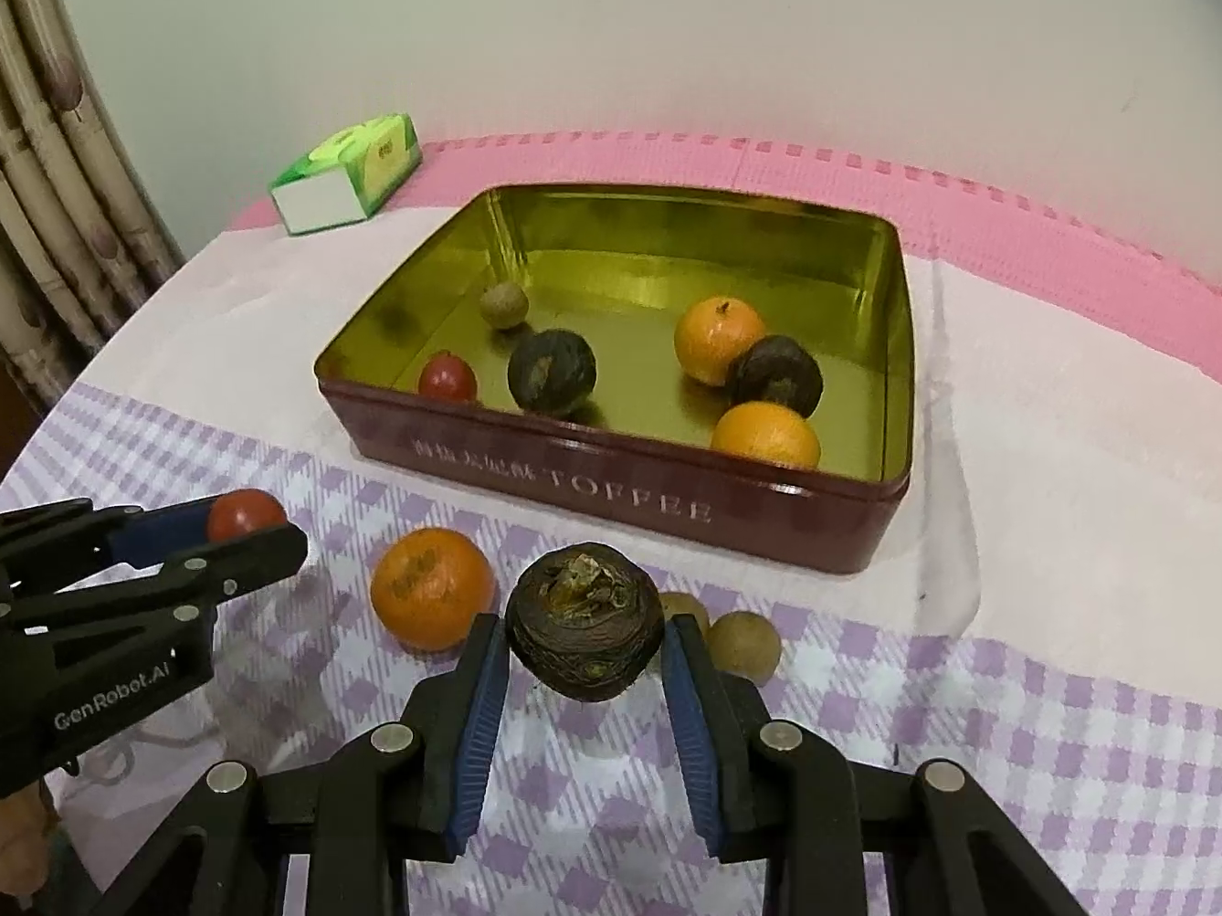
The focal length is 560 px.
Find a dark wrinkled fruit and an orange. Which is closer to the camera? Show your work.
Dark wrinkled fruit: at (584, 629), depth ~ 11.2 cm
Orange: at (432, 602), depth ~ 17.0 cm
Depths: 11.2 < 17.0
Closer to the camera: dark wrinkled fruit
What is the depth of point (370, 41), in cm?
43.6
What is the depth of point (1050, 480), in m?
0.183
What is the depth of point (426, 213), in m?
0.405
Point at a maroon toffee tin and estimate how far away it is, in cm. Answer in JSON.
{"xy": [633, 497], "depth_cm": 19.1}
